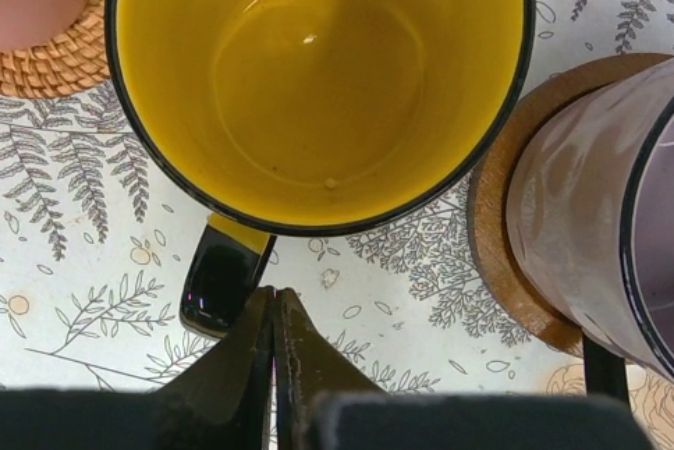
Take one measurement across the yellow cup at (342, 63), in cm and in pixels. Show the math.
Real size ≈ 8.4 cm
Endpoints: (112, 63), (525, 63)
Size in the image = 525 - 112 = 413 px
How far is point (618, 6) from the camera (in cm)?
19.3
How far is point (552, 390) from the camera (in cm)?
20.8
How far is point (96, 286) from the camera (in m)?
0.218
